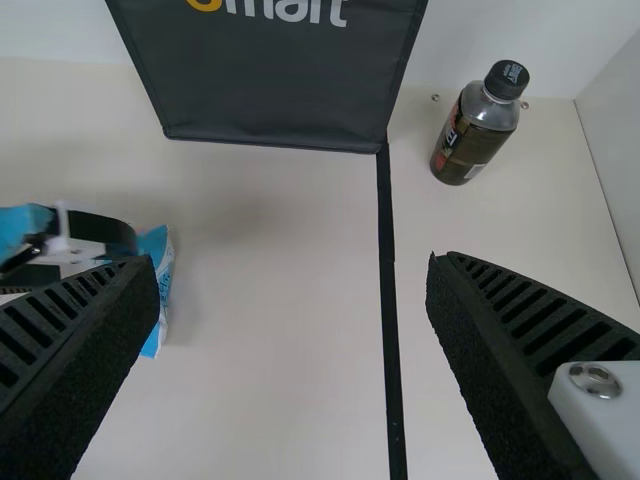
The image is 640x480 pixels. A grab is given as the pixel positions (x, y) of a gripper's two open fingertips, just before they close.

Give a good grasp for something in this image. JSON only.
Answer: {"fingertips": [[472, 76], [527, 106]]}

